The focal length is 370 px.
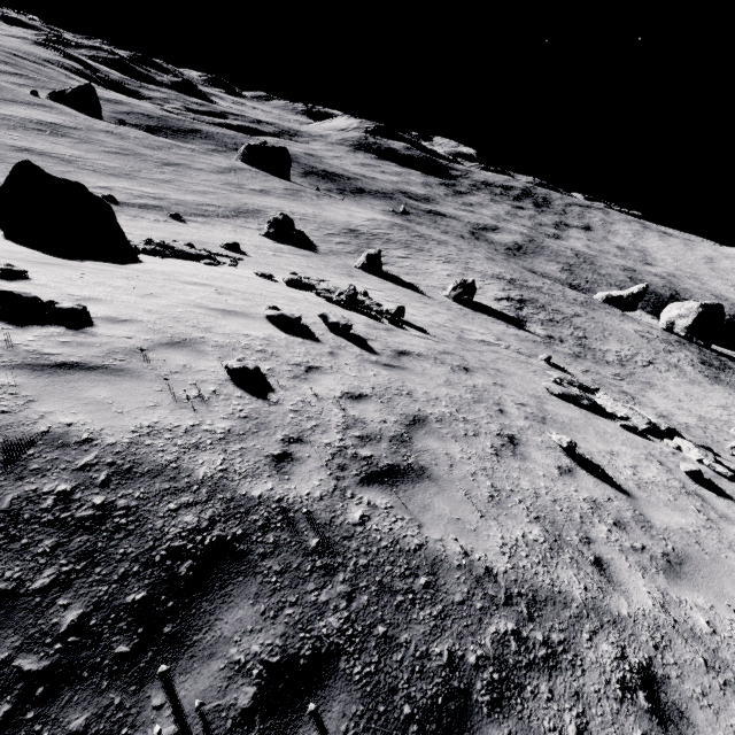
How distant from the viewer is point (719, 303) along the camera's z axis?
53.0 metres

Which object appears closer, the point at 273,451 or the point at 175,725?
the point at 175,725

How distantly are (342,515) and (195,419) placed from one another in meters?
2.01

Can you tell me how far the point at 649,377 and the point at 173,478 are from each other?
34.0 meters

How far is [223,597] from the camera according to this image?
284cm

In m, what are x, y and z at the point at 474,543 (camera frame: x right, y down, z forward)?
(1.19, 1.95, 4.07)

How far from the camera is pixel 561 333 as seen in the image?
32.9 metres

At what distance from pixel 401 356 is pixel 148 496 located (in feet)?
24.1

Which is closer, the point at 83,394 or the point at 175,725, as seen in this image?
the point at 175,725

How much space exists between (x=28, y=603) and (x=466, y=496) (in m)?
4.30

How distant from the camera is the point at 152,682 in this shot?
2363 mm

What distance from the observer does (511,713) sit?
289 centimetres

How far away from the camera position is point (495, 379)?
11.2 meters

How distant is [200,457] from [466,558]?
2.93 m

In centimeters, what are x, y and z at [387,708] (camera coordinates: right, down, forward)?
(15, 247, 267)

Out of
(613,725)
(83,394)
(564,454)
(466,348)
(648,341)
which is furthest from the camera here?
(648,341)

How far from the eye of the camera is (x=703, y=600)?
177 inches

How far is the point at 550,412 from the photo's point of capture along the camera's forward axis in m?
9.66

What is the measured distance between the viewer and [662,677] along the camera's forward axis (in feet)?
11.4

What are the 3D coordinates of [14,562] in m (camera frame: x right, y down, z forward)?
(-2.48, 1.37, 2.59)

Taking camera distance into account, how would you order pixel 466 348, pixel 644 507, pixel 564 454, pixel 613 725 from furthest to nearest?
pixel 466 348, pixel 564 454, pixel 644 507, pixel 613 725

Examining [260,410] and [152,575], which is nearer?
[152,575]

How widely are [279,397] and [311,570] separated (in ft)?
8.75
